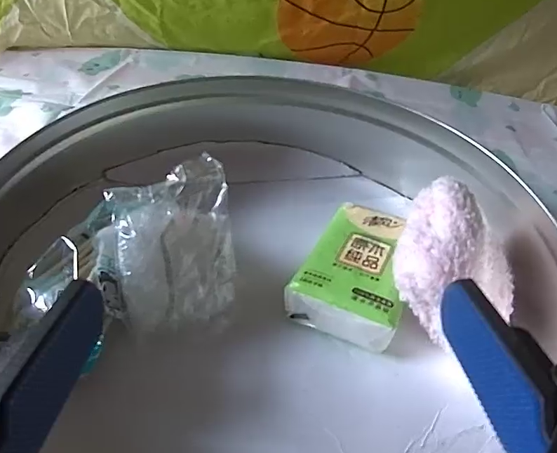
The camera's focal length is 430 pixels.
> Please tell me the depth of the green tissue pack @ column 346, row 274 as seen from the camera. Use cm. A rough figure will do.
19
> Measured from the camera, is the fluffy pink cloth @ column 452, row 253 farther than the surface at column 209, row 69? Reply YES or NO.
NO
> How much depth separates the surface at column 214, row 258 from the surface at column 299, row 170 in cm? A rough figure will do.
10
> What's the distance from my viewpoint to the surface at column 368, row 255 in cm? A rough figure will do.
20
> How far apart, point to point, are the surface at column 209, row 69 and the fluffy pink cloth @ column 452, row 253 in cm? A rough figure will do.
35
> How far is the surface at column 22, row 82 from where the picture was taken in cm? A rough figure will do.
39
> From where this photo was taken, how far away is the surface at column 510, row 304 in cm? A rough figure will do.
17
